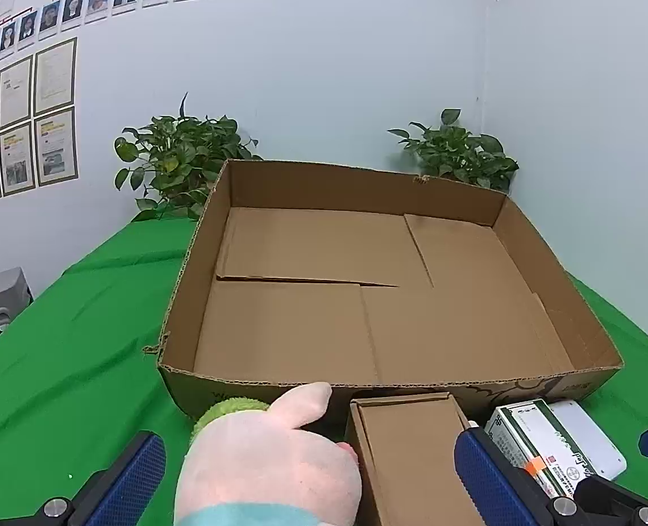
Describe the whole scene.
A large, shallow cardboard box sits on a green cloth, with a pink plush toy, a smaller brown box and a white and green box in front of it. Two leafy plants stand behind it near pale walls, and framed papers hang on the left. Parts of dark grippers with blue pads show at the lower edges.
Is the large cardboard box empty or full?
The large cardboard box is empty.
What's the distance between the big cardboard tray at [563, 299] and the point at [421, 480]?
0.346 m
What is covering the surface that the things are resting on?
The surface is covered with a green cloth.
